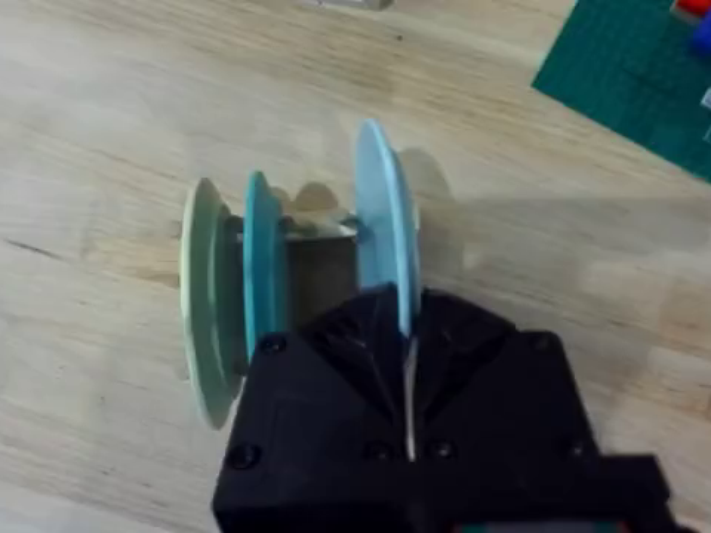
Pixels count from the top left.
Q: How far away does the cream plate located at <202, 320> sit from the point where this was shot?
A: ~22.2 cm
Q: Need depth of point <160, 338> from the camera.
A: ~32.7 cm
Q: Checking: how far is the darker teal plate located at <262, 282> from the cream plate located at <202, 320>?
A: ~2.8 cm
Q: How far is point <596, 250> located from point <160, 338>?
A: ~25.8 cm
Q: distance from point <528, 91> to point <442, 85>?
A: ~5.0 cm
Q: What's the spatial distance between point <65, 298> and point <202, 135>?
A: ~12.4 cm
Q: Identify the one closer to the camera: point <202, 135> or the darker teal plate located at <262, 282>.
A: the darker teal plate located at <262, 282>
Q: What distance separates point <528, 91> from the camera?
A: ~30.5 cm
